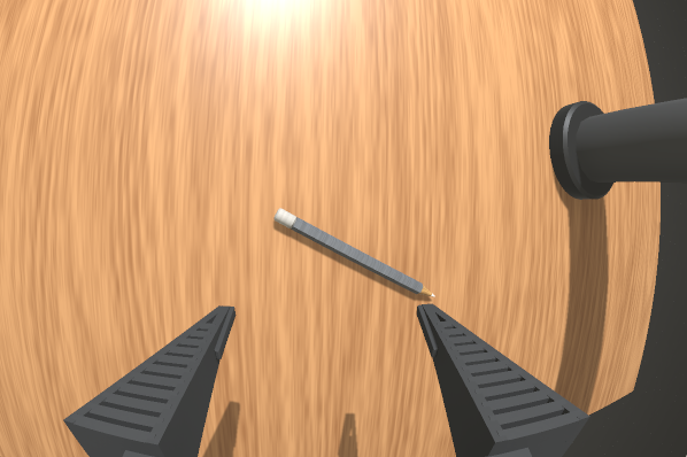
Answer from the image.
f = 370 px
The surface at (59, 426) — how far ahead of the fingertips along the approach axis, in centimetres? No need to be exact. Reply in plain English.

The gripper's remaining advance to be level with the surface at (59, 426) is 1 centimetre.

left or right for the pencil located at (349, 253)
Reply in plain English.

To grasp the pencil located at (349, 253), the jaws have to slide right.

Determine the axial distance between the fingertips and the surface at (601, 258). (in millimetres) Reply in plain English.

The remaining forward travel before the fingers are even with the surface at (601, 258) is 140 millimetres.

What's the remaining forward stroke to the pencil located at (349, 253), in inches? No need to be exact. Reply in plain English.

For the fingertips to be even with the pencil located at (349, 253), the arm must advance 4 inches.

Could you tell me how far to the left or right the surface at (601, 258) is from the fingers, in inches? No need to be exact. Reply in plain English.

The side offset from the fingertips to the surface at (601, 258) works out to 11 inches right.

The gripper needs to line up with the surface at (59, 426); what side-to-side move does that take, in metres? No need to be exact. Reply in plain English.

The left-right offset of the surface at (59, 426) with respect to the end effector is 0.21 metres left.

